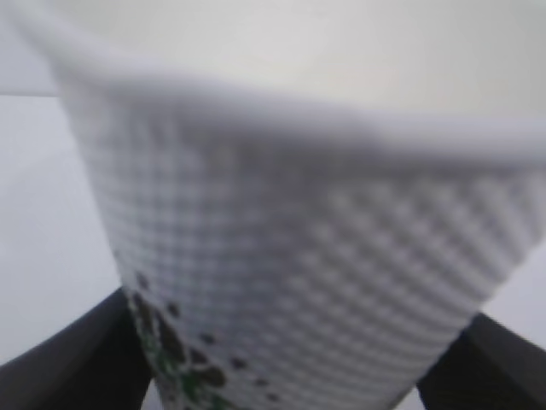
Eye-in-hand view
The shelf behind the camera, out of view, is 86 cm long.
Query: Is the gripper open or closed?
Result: Open, with its fingers apart
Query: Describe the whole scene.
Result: A white cup with a dotted texture and a rolled rim fills most of the blurry view, with some dark green patterning near its lower end. Dark gripper fingers show at the bottom left and bottom right. The background is plain and pale.
Query: Between the surface at x=21, y=319 and the surface at x=38, y=141, which is further from where the shot was taken?
Result: The surface at x=38, y=141.
Query: distance between the pale bench at x=43, y=214 and the surface at x=38, y=141? Roughly is fine.
Result: Roughly 72mm.
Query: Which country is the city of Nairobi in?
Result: Nairobi is in Kenya.
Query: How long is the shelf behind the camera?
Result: 86 cm
Query: What is the depth value of the pale bench at x=43, y=214? Roughly is fine.
Result: Roughly 210mm.
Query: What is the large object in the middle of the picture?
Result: A white textured cup
Query: Who is nearer to the camera, the surface at x=14, y=230 or the surface at x=76, y=156?
Result: The surface at x=14, y=230.
